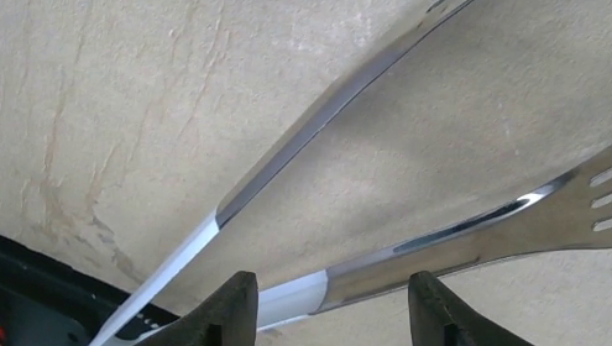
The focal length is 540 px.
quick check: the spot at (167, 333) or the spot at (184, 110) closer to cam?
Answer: spot at (167, 333)
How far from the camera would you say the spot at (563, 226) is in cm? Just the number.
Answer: 15.5
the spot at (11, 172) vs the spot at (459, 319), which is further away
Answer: spot at (11, 172)
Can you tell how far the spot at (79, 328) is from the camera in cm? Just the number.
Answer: 26.0
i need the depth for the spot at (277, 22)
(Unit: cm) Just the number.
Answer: 15.8
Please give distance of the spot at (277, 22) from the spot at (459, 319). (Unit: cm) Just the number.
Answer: 9.9
